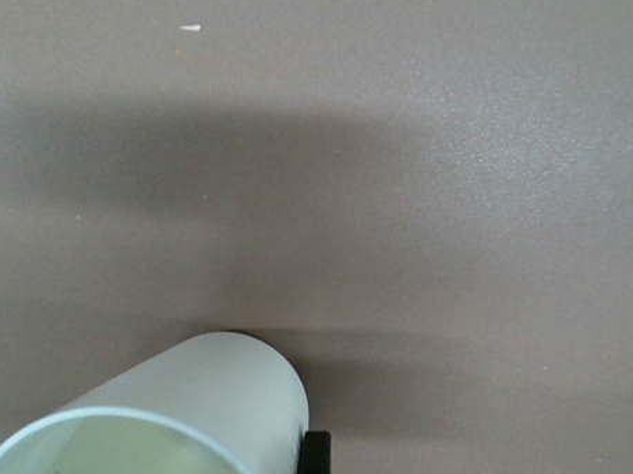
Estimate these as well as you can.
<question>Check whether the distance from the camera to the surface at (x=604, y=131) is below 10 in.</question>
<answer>Yes</answer>
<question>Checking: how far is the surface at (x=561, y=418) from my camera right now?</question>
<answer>The depth is 7.2 in.</answer>
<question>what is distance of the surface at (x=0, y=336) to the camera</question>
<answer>About 7.6 in.</answer>
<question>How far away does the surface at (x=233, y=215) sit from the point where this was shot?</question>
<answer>Around 7.1 in.</answer>
